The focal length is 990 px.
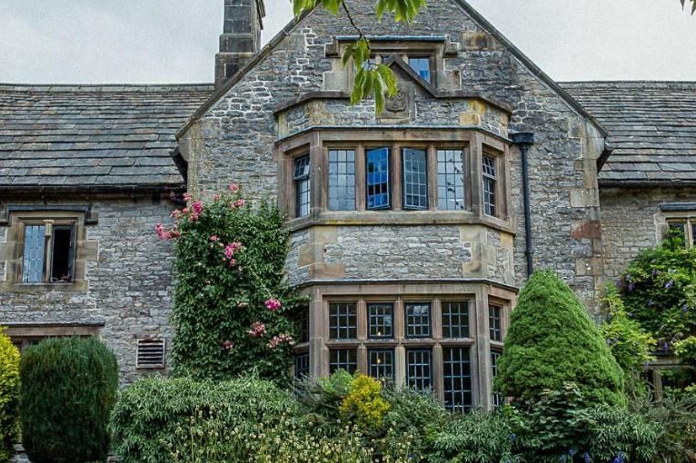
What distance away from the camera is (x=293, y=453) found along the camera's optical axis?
1170 cm

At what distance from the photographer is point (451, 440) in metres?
11.9

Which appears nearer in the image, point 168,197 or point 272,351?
point 272,351

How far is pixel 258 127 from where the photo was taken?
16515 millimetres

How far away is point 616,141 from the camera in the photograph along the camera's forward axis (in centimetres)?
1903

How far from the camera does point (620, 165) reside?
1809 centimetres

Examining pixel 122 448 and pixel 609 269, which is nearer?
pixel 122 448

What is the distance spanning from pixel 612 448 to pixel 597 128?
682 centimetres

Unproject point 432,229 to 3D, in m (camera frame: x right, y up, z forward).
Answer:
(1.32, 0.03, 15.27)

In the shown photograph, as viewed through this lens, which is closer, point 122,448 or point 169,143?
point 122,448

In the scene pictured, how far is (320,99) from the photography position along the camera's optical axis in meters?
15.9

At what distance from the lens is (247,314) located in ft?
49.8

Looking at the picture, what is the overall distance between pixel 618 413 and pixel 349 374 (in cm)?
379

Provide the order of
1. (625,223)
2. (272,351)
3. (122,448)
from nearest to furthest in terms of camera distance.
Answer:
(122,448) → (272,351) → (625,223)

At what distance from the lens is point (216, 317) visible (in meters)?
15.2

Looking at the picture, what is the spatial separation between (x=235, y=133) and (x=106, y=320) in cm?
392

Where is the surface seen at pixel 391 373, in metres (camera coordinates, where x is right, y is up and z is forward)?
(0.65, -2.13, 14.74)

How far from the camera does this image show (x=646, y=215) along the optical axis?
1773 cm

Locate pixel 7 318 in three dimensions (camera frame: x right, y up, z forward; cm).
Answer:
(-579, -149, 1720)

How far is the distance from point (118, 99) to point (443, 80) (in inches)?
314

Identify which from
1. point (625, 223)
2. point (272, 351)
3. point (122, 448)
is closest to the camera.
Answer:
point (122, 448)

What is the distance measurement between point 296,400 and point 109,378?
9.08ft

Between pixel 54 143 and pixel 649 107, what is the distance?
12.1 metres
